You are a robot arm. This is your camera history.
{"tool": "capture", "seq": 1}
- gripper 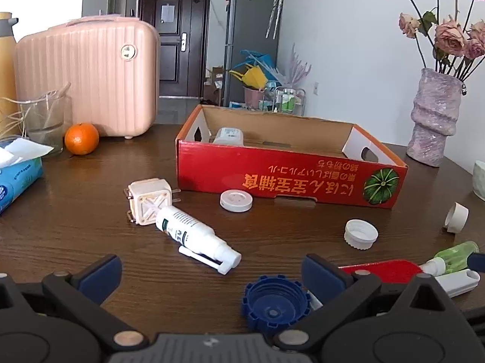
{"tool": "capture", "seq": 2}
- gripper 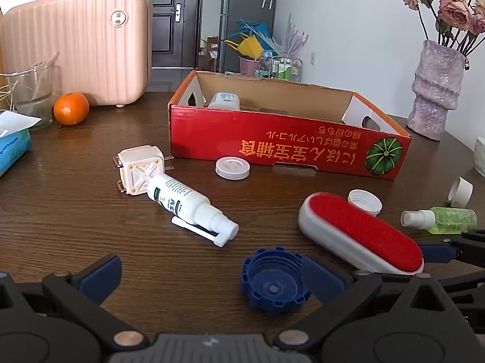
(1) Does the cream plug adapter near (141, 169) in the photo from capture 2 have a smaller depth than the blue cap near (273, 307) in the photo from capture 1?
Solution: No
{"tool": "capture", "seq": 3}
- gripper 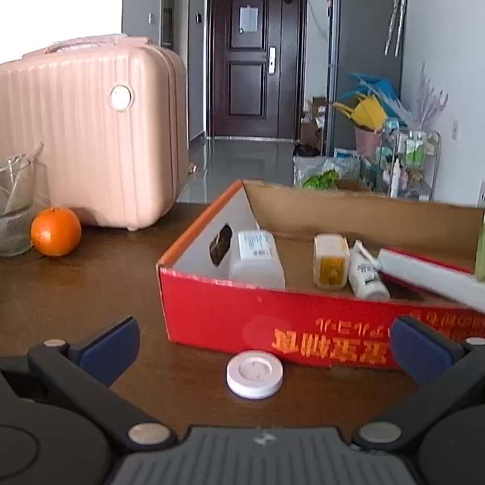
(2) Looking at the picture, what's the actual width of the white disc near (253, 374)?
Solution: 0.040 meters
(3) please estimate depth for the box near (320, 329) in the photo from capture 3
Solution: 0.266 meters
